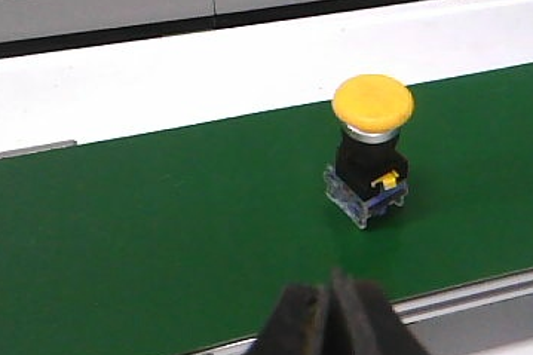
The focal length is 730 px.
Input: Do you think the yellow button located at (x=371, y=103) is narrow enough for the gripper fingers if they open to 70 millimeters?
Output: yes
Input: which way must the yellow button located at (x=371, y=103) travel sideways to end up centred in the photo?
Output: left
